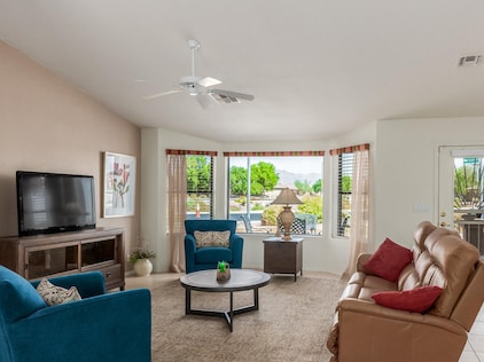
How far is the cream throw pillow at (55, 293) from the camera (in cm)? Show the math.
Edges: (36, 286), (81, 299)
True size ≈ 27.4 cm
Size in the image = sqrt((81 - 36)^2 + (299 - 286)^2) = 47 px
Focal length ≈ 410 px
Distance from the camera = focal length * true size / size in the image = 410 * 27.4 / 47 = 239.0 cm
